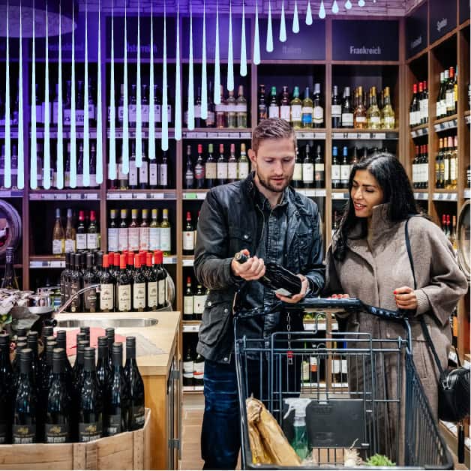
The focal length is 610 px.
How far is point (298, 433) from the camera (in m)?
1.683
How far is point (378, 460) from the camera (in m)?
1.530
